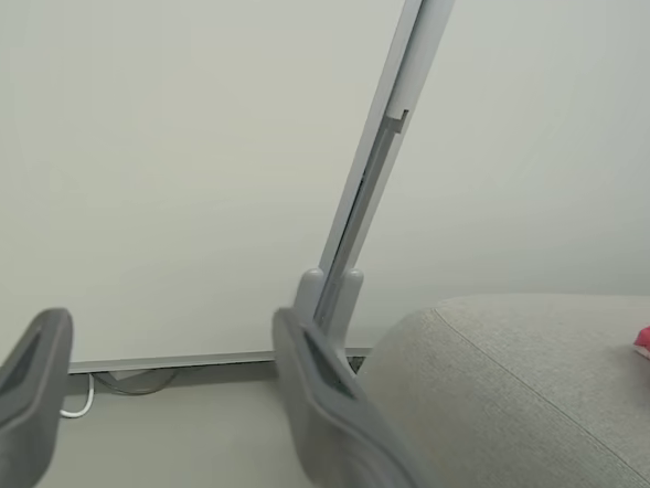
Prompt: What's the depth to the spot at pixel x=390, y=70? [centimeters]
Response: 80.3 cm

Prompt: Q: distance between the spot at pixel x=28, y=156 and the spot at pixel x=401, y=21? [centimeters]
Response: 51.8 cm

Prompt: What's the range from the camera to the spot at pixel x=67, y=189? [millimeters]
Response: 620 mm

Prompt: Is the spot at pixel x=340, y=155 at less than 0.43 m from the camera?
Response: no

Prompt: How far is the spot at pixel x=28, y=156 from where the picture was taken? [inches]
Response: 22.8 in

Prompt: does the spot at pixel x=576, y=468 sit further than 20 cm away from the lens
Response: yes

